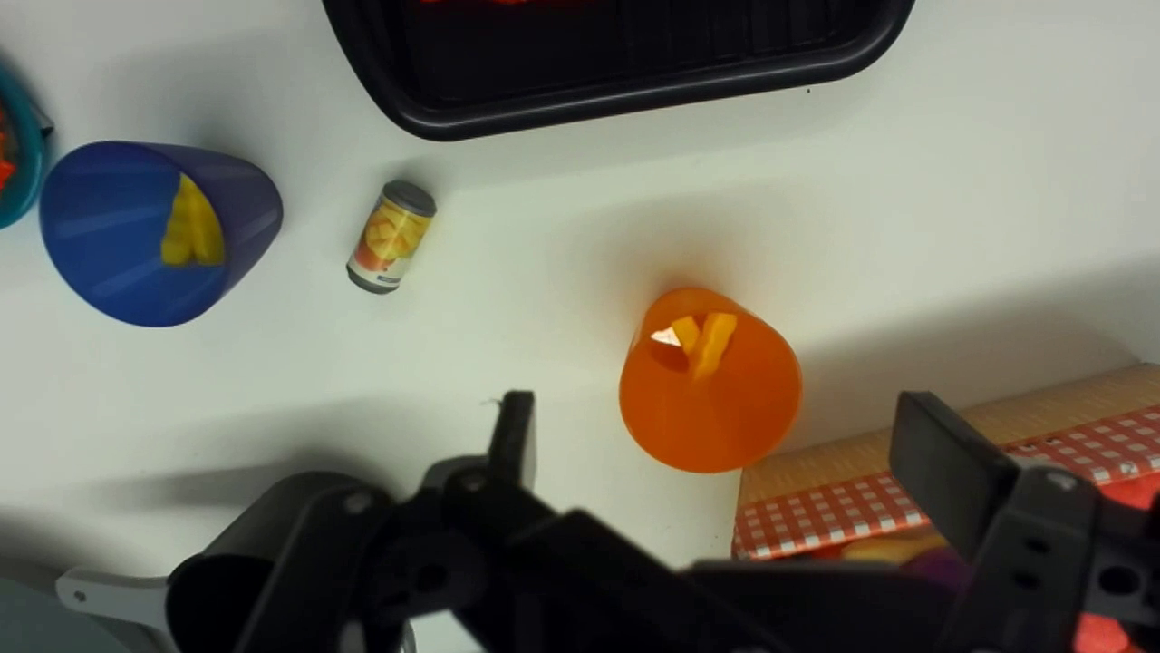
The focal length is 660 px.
Turn this photo 90° to the right: does the orange cup at [707, 423] end up below or above the small can at [392, 232]?

Below.

Would a gripper starting at the right edge of the image have more or less risk of hitting the small can at [392, 232] than one at the left edge?

Less.

When the dark blue cup at [111, 184] and the orange cup at [707, 423] are slid together sideways, which edge of the dark blue cup at [111, 184] makes contact, left or right?

Right.

